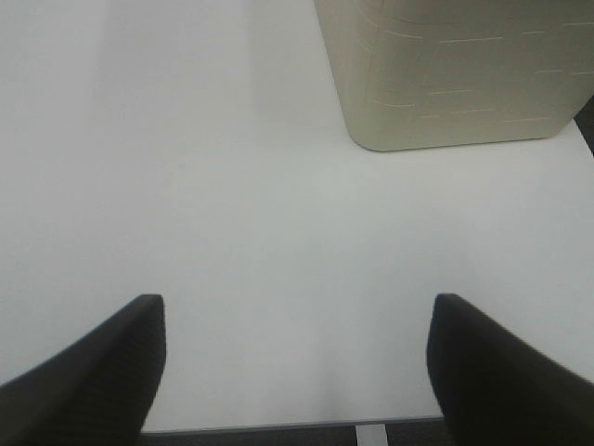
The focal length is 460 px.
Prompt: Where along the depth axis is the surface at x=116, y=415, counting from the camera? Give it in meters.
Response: Around 0.090 m

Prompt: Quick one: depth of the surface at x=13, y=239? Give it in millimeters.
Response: Around 358 mm

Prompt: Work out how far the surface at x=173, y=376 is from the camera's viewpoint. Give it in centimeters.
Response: Around 31.1 cm

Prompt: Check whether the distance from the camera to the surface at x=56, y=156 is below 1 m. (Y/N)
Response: Y

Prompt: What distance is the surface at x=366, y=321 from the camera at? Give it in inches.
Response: Around 13.2 in

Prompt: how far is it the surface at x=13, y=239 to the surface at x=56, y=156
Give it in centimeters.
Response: Around 8.0 cm

